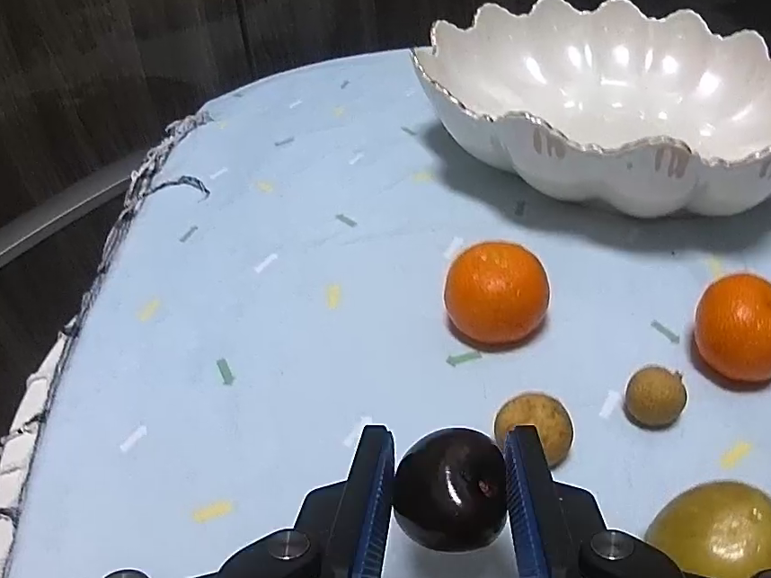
As the crow flies, the blue cloth at <272, 312> to the scalloped white bowl at <626, 110> is 30.3 cm.
Width-wise, the orange fruit at <497, 288> comes in at 4.3 cm.
The photo places the orange fruit at <497, 288> at a depth of 21.8 cm.
